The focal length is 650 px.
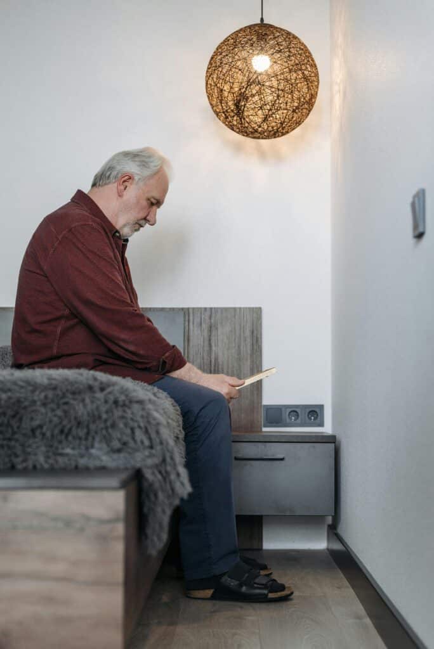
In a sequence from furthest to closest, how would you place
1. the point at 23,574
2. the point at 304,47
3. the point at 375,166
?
the point at 304,47, the point at 375,166, the point at 23,574

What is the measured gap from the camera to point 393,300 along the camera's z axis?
1512 mm

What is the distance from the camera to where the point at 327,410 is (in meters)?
2.54

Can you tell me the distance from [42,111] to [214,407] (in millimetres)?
1628

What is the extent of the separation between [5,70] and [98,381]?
2.07 metres

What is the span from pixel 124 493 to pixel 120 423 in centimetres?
16

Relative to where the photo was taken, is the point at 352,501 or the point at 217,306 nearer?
the point at 352,501

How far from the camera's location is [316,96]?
2.46 meters

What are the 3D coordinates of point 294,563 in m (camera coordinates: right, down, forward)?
(0.27, 0.84, 2.26)

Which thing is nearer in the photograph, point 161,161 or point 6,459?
point 6,459

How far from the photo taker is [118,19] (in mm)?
2734

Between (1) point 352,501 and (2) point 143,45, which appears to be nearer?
(1) point 352,501

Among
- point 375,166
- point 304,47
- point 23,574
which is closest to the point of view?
point 23,574

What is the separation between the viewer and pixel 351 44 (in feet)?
7.11

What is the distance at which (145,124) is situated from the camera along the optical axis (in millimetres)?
2695

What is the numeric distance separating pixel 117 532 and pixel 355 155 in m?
1.53

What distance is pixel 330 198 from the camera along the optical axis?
263 cm

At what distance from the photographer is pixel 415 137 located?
1334 millimetres

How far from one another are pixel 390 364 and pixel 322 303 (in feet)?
3.53

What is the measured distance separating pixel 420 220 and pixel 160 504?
0.73 meters

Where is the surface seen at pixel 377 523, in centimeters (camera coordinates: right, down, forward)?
(42, 52, 168)

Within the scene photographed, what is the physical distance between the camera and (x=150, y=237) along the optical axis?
266cm

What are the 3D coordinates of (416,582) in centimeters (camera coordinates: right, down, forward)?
(40, 51, 129)
